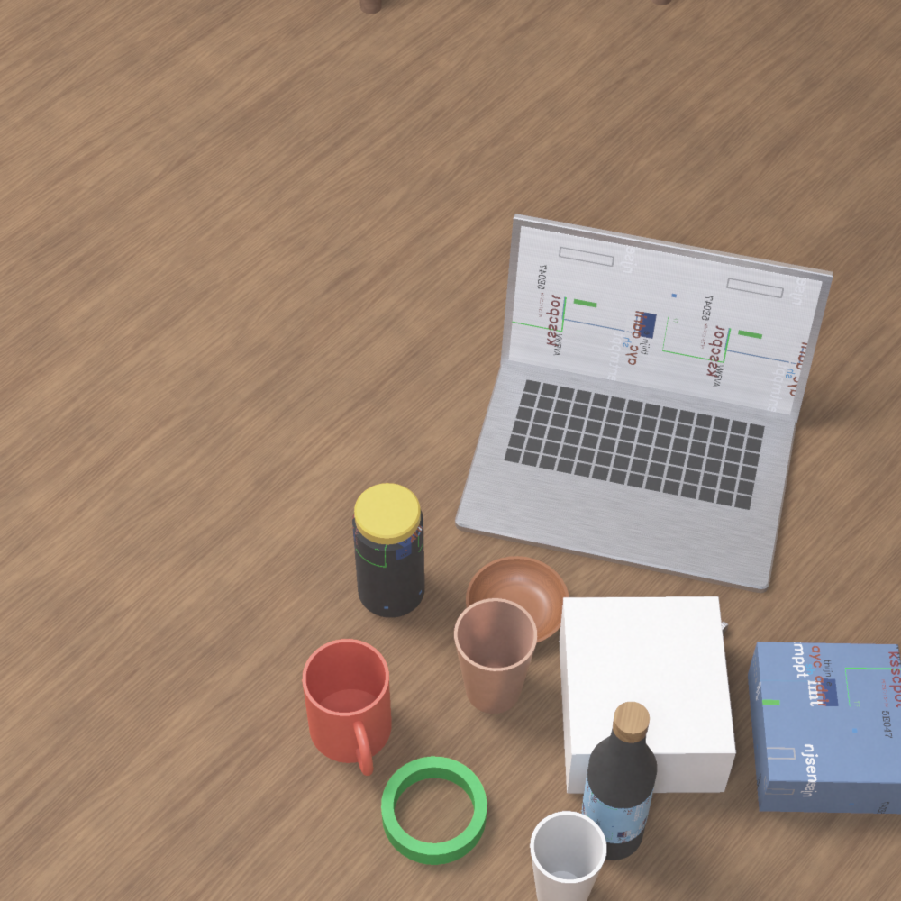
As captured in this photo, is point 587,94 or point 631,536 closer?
point 631,536

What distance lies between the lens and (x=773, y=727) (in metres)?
1.67

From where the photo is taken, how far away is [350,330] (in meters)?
2.03

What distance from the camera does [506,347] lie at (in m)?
1.97

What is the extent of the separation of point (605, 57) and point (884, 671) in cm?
94.6

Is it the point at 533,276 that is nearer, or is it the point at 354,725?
the point at 354,725

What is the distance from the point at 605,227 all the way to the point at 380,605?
0.59 meters

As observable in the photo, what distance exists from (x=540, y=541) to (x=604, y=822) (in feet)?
1.14

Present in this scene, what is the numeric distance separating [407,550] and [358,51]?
2.760ft

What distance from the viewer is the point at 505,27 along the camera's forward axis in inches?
91.32

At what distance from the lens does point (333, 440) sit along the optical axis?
1.94 metres

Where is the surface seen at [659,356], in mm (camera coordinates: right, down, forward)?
(224, -101, 1923)

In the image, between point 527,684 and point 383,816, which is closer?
point 383,816

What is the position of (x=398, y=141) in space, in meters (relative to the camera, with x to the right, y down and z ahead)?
(-0.064, -0.379, 2.201)

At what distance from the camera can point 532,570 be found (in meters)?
1.83

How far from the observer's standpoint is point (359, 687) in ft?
5.76

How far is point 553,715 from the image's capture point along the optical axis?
5.739 feet
